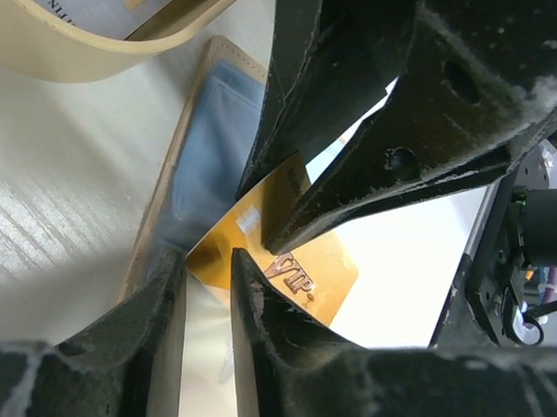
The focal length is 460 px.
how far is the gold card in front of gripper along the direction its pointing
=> Approximately 13 mm.
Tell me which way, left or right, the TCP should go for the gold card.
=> Right.
